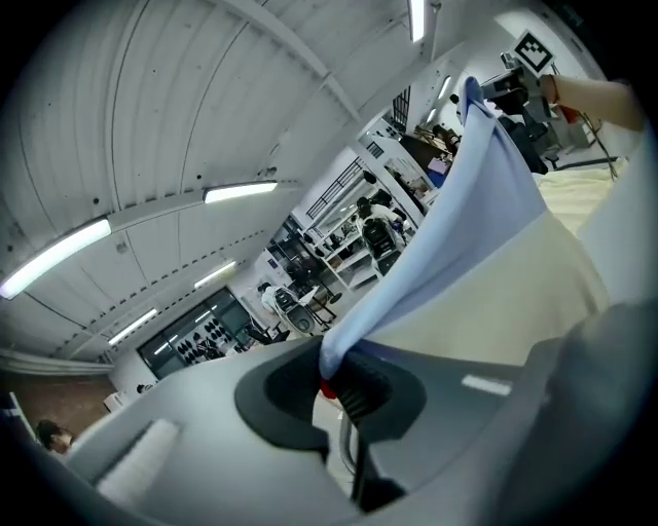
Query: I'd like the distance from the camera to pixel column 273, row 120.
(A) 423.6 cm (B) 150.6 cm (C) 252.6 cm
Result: (B)
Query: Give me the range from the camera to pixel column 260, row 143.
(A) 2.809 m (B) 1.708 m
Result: (B)
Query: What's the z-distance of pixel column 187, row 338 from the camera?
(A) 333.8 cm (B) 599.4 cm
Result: (A)
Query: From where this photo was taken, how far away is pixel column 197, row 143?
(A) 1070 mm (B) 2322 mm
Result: (A)
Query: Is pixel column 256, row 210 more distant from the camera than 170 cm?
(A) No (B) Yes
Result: (B)
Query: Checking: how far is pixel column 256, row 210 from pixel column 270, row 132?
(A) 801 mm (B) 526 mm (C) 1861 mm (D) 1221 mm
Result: (C)
